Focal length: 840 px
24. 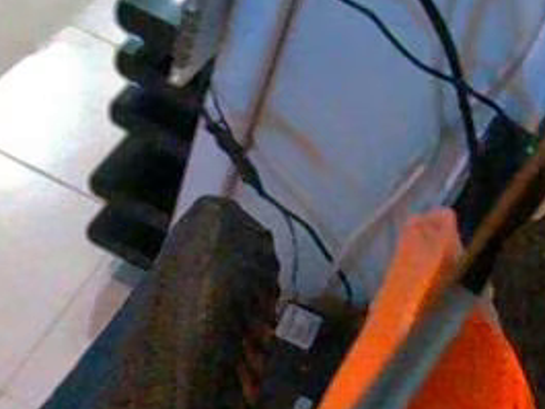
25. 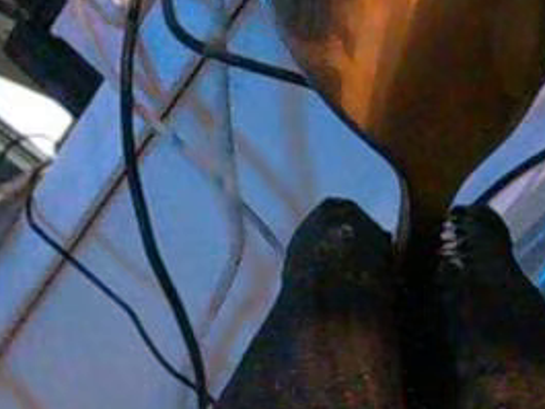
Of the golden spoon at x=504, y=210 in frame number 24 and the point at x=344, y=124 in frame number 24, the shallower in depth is the golden spoon at x=504, y=210 in frame number 24.
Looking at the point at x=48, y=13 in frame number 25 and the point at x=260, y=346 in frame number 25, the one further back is the point at x=48, y=13 in frame number 25.
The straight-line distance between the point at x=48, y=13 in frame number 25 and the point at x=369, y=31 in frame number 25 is 50.3 centimeters.
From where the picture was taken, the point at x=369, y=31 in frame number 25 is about 9.8 centimeters away.
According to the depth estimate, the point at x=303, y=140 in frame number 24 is 66.9 centimeters from the camera.
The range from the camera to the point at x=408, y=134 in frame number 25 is 9.7 centimeters.
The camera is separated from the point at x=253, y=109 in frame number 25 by 50.8 centimeters.
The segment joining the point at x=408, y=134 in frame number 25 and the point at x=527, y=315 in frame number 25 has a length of 3.0 centimeters.
